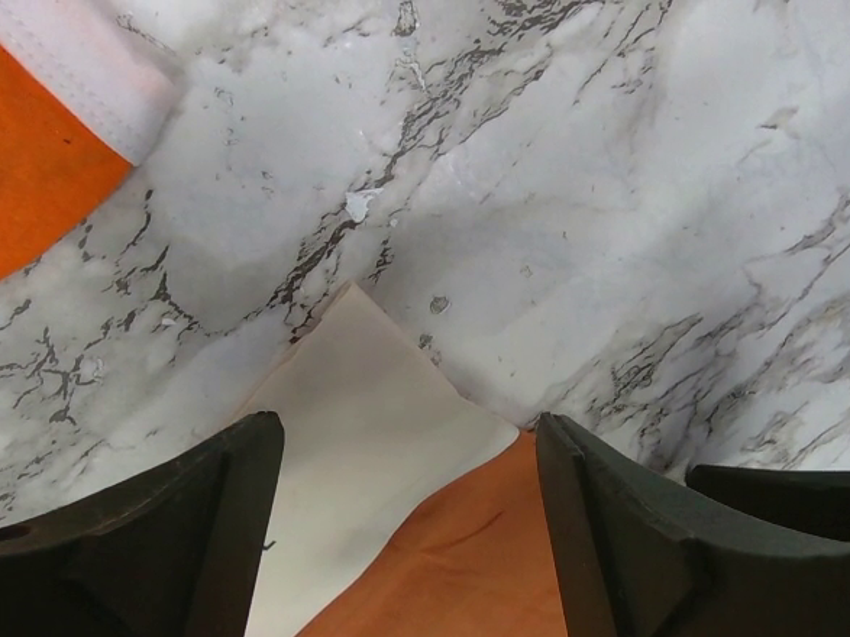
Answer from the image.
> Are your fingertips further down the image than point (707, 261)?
Yes
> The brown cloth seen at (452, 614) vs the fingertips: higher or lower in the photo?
Lower
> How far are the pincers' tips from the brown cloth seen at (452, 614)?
Approx. 0.114 meters
